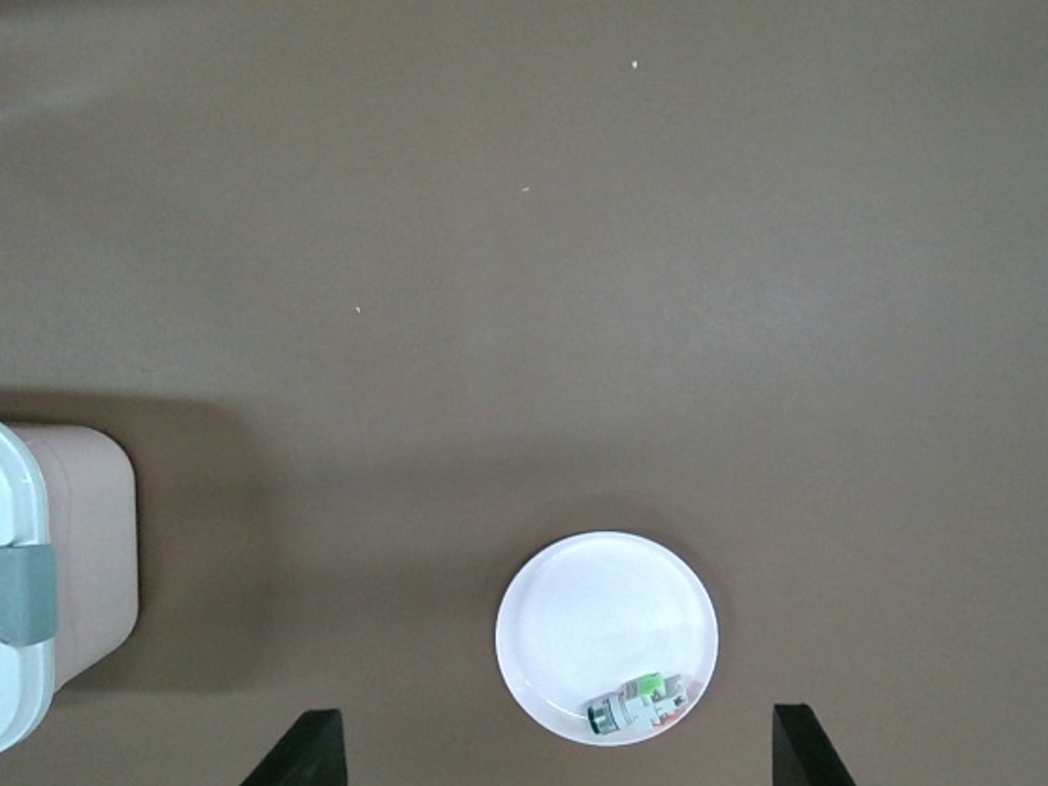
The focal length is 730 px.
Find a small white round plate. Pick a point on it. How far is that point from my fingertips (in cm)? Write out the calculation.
Where the fingertips would meet: at (559, 721), depth ≈ 16.4 cm
Small white round plate: at (605, 607), depth ≈ 61.3 cm
Ahead = object depth − fingertip depth = 61.3 − 16.4 = 44.9 cm
Right of the fingertips ≈ 1.0 cm
Down from the fingertips ≈ 6.8 cm
Straight-line distance = √(ahead² + right² + down²) = √(44.9² + 1.0² + 6.8²) = 45.4 cm
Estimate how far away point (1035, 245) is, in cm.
57.7
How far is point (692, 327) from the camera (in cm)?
59.0
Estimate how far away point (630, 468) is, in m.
0.603
